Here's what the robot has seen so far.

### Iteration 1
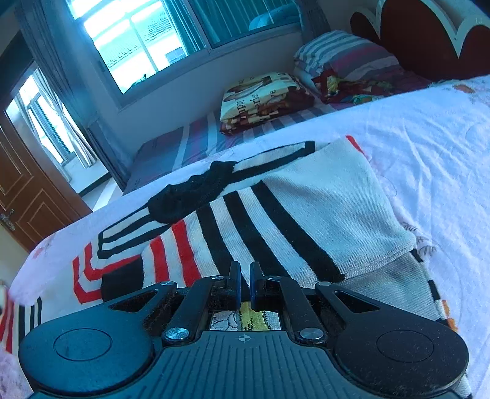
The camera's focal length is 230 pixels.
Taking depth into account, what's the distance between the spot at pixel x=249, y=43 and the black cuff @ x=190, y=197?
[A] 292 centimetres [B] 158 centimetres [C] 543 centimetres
B
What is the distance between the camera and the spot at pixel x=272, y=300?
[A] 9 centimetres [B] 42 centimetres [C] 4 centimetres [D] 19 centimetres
A

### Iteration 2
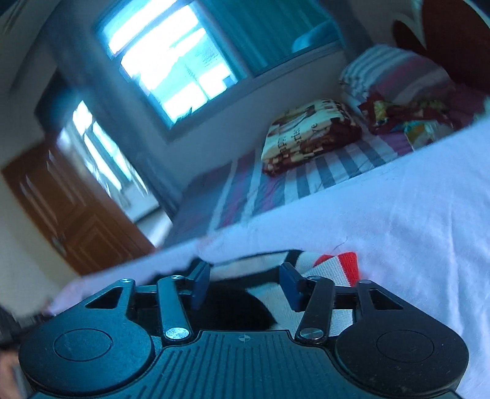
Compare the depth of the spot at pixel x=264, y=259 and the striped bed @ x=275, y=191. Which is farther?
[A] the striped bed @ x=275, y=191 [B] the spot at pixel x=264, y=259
A
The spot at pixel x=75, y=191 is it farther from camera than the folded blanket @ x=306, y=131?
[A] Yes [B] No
A
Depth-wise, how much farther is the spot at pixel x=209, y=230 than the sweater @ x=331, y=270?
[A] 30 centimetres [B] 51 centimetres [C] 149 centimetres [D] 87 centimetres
D
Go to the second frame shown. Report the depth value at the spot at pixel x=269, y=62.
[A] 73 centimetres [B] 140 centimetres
B
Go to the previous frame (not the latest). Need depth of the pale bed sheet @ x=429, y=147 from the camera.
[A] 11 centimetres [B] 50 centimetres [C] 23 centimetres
C
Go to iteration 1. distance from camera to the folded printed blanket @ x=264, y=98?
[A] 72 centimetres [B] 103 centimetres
B
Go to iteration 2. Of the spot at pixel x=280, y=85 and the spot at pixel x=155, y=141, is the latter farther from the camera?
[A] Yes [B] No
A
